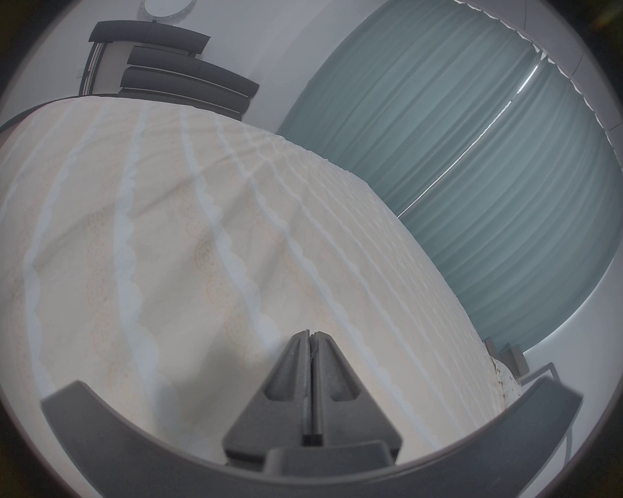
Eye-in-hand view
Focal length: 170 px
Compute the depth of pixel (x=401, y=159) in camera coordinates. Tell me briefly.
About 43.5 inches from the camera.
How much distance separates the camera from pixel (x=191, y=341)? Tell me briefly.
Approximately 2.9 inches.
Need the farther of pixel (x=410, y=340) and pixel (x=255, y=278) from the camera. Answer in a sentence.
I think pixel (x=410, y=340).
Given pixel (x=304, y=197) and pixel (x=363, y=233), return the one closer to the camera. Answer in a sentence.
It looks like pixel (x=304, y=197) is nearer.
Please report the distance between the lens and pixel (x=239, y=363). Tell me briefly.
Close to 3.3 inches.
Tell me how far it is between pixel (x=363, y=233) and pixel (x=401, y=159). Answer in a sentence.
I get 45.4 inches.
